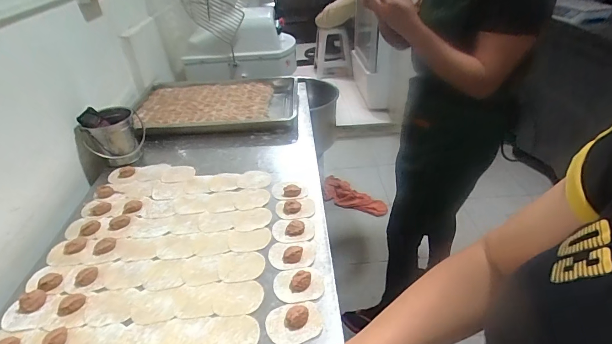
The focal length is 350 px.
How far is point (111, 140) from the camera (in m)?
0.953
